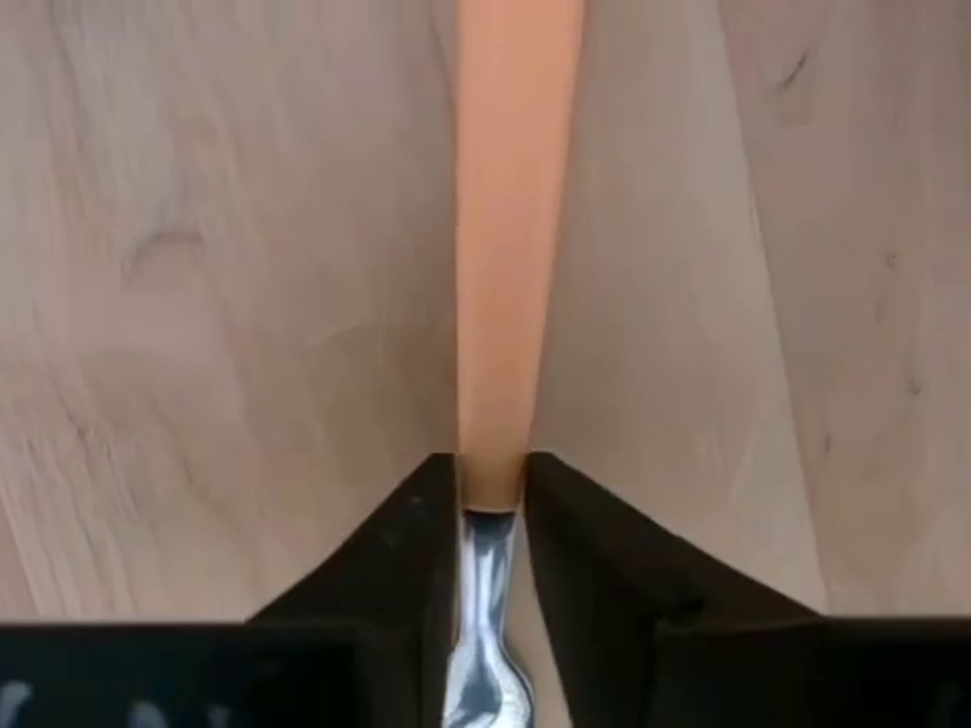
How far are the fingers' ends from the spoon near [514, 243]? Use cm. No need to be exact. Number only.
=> 4
